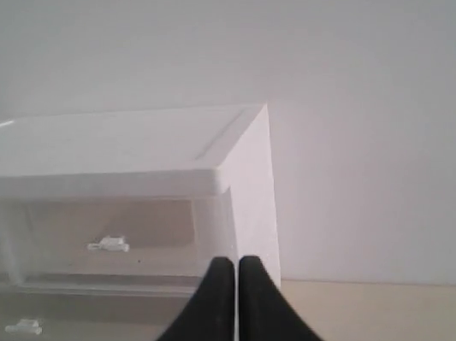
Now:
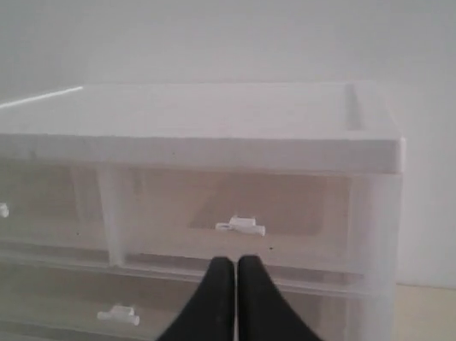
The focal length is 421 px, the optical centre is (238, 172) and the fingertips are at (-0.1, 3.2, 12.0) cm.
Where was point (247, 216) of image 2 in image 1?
[118, 235]
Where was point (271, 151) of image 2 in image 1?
[122, 182]
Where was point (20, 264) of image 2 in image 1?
out of view
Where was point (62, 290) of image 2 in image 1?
out of view
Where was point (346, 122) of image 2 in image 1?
[199, 151]
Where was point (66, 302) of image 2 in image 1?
out of view
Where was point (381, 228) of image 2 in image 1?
[221, 239]
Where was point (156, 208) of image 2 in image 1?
[45, 234]
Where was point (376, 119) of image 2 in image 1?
[219, 147]
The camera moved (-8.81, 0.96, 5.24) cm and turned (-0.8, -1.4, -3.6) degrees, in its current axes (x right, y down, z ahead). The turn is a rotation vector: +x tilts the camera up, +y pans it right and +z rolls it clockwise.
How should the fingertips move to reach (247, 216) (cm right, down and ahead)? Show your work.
In image 1: (118, 235)
Lens distortion: small
Without the rotation = (118, 235) rotated by (0.8, 1.4, 3.6) degrees = (126, 221)
Parallax in x = 126 - 247 = -121 px
Pixels from centre = 126 - 238 = -112 px
Depth = (focal length * move right - pixels from centre * move ahead) / parallax = (421 * (-8.81) - (-112) * 5.24) / (-121) = (-3709.01 - (-586.88)) / (-121) = -3122.13 / (-121) = 25.8 cm
Right of the camera = (x - centre x) * depth / focal length = (247 - 238) * 25.8 / 421 = 0.6 cm
Down from the camera = (y - centre y) * depth / focal length = (216 - 172) * 25.8 / 421 = 2.7 cm
Offset = (right, down, depth) - fingertips = (0.6, 2.7, 25.8) - (-0.1, 3.2, 12.0) = (0.7, -0.5, 13.8) cm
Would the fingertips close on that exact spot? no
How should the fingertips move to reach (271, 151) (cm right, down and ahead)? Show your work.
In image 1: (122, 182)
Lens distortion: small
Without the rotation = (122, 182) rotated by (0.8, 1.4, 3.6) degrees = (133, 169)
Parallax in x = 133 - 271 = -138 px
Pixels from centre = 133 - 238 = -105 px
Depth = (focal length * move right - pixels from centre * move ahead) / parallax = (421 * (-8.81) - (-105) * 5.24) / (-138) = (-3709.01 - (-550.2)) / (-138) = -3158.81 / (-138) = 22.9 cm
Right of the camera = (x - centre x) * depth / focal length = (271 - 238) * 22.9 / 421 = 1.8 cm
Down from the camera = (y - centre y) * depth / focal length = (151 - 172) * 22.9 / 421 = -1.1 cm
Offset = (right, down, depth) - fingertips = (1.8, -1.1, 22.9) - (-0.1, 3.2, 12.0) = (1.9, -4.3, 10.9) cm
Would the fingertips close on that exact spot? no
